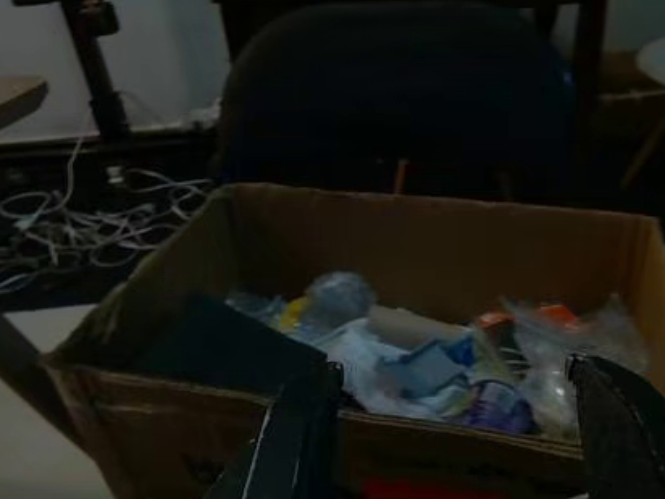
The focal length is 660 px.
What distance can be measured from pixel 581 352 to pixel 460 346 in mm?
110

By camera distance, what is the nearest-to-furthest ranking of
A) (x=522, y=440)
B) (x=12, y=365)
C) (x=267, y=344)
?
(x=522, y=440), (x=267, y=344), (x=12, y=365)

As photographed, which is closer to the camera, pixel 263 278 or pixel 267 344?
pixel 267 344

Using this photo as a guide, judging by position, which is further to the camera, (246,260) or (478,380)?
(246,260)

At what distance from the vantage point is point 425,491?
0.416m

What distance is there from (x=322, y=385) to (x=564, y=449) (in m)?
0.315

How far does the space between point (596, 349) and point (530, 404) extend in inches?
3.88

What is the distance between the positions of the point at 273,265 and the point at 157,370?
0.823 feet

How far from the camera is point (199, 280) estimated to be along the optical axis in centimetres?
69.8

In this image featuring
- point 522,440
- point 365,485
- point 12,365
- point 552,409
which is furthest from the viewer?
point 12,365

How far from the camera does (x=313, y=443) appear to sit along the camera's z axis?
8.4 cm

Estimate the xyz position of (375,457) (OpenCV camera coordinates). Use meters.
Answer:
(0.027, 0.133, 0.411)

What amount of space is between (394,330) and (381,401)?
0.095 metres

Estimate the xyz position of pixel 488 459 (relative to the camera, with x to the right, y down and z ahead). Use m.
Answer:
(0.094, 0.126, 0.382)

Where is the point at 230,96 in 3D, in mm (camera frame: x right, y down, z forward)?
(-118, -178, 801)

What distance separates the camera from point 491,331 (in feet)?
2.066

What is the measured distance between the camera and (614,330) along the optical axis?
23.46 inches

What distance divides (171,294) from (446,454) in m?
0.351

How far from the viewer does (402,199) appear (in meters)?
0.682

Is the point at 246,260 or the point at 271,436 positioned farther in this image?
the point at 246,260

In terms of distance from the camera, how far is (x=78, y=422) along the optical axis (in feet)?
1.732

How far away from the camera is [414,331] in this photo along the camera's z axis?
0.630 meters

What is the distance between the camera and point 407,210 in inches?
26.92
